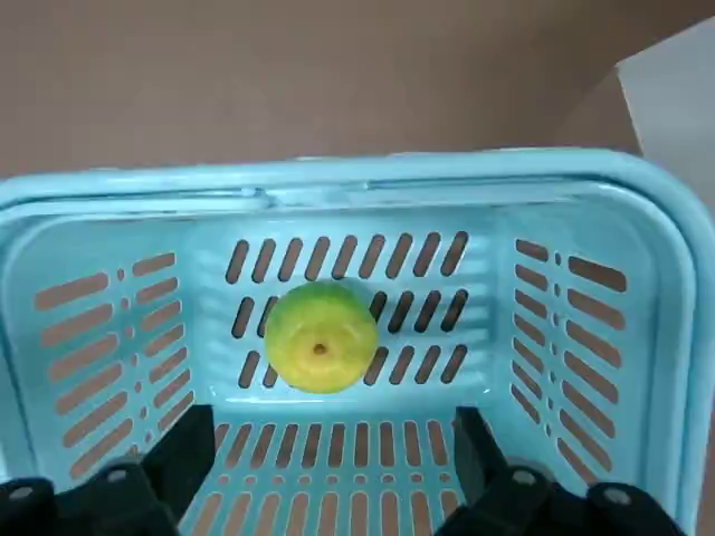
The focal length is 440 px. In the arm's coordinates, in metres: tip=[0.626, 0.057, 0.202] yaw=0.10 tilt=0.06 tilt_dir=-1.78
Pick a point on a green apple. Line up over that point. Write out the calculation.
Green apple: at (322, 338)
Spot straight below the gripper: (355, 305)
Error right in the picture ≈ -0.022 m
Error up in the picture ≈ -0.018 m
Picture right, in the arm's axes = (cos(yaw), sin(yaw)) = (cos(0.10), sin(0.10)) = (0.995, 0.100)
Picture up, in the arm's axes = (-sin(yaw), cos(yaw)) = (-0.100, 0.995)
Move = error right * picture right + error up * picture up = -0.022 * (0.995, 0.100) + (-0.018) * (-0.100, 0.995) = (-0.020, -0.020) m
New position = tip + move = (0.626, 0.057) + (-0.020, -0.020) = (0.606, 0.037) m
Distance to move = sqrt((-0.020)^2 + (-0.020)^2) = 0.028 m
Lined up already (within 0.02 m)? 0.028 >= 0.02, so no
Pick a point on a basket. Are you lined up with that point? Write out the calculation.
Basket: at (447, 168)
Spot straight below the gripper: (355, 305)
Error right in the picture ≈ 0.041 m
Error up in the picture ≈ 0.087 m
Picture right, in the arm's axes = (cos(yaw), sin(yaw)) = (cos(0.10), sin(0.10)) = (0.995, 0.100)
Picture up, in the arm's axes = (-sin(yaw), cos(yaw)) = (-0.100, 0.995)
Move = error right * picture right + error up * picture up = 0.041 * (0.995, 0.100) + 0.087 * (-0.100, 0.995) = (0.032, 0.091) m
New position = tip + move = (0.626, 0.057) + (0.032, 0.091) = (0.658, 0.148) m
Distance to move = sqrt(0.032^2 + 0.091^2) = 0.096 m
Lined up (within 0.02 m)? 0.096 >= 0.02, so no
